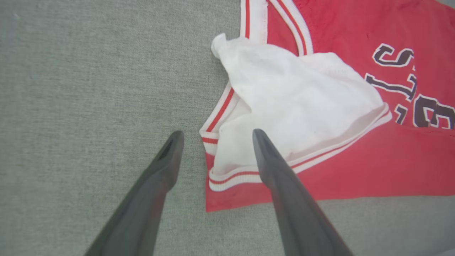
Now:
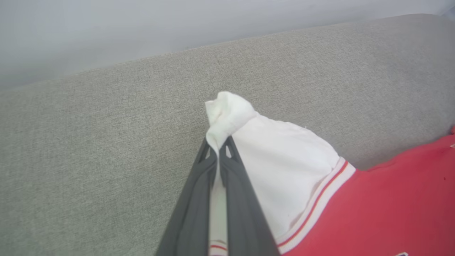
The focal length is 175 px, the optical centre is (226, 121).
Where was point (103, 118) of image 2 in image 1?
out of view
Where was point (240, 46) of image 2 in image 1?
out of view
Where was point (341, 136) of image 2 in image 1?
out of view
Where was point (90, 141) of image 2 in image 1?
out of view
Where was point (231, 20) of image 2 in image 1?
out of view
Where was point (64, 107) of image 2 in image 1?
out of view
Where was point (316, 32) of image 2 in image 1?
out of view
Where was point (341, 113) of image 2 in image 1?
out of view
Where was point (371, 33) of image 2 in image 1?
out of view
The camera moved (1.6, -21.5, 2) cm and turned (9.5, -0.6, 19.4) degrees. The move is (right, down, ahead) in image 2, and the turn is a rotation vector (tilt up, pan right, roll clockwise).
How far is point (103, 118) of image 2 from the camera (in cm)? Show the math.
In image 1: out of view, so can't triangulate
Estimated depth ≈ 19.5 cm
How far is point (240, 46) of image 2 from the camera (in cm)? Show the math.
In image 1: out of view, so can't triangulate
Estimated depth ≈ 26.0 cm
